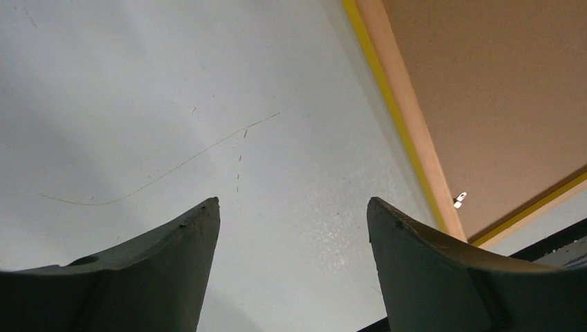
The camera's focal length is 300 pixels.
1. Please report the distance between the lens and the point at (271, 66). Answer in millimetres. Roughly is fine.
192 mm
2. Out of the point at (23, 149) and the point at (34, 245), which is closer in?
The point at (23, 149)
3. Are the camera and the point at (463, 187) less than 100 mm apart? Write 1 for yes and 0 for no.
0
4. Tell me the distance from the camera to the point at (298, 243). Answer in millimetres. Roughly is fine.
275 mm
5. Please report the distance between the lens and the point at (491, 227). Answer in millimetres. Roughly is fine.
335 mm
